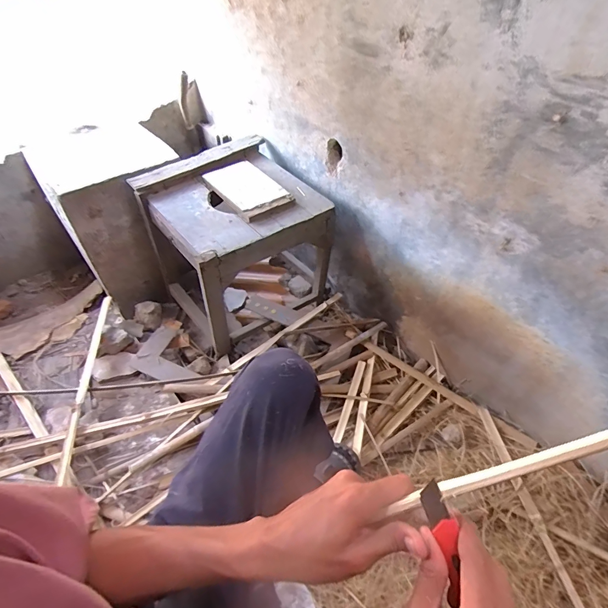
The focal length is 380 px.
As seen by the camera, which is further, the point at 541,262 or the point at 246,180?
the point at 246,180

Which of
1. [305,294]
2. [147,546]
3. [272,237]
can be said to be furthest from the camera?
[305,294]

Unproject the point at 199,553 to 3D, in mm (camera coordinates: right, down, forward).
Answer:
(-95, 226, 344)

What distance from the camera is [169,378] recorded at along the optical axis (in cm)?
108.8

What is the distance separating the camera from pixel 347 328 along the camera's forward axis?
122.9cm

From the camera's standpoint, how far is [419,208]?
91.2cm

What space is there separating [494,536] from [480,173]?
2.527 ft

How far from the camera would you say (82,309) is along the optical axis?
1289 millimetres

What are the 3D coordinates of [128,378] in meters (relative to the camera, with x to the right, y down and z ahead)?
(-0.518, 0.221, 1.122)

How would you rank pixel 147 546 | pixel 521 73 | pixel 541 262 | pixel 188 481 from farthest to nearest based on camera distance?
pixel 541 262, pixel 521 73, pixel 188 481, pixel 147 546

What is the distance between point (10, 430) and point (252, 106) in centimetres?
118.5

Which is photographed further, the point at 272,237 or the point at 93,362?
the point at 93,362

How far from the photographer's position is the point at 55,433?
98.8cm

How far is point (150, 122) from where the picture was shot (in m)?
1.395

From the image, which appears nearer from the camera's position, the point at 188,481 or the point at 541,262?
the point at 188,481

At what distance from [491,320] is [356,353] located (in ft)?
1.303

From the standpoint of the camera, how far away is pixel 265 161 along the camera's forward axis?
1180 mm

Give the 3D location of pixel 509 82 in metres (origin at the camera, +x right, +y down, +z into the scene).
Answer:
(0.346, -0.374, 0.641)

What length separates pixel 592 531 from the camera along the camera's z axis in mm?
832

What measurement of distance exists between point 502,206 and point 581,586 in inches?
30.37

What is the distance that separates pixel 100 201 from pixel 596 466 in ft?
4.711

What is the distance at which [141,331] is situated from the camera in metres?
1.239

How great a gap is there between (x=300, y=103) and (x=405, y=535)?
1.058 meters
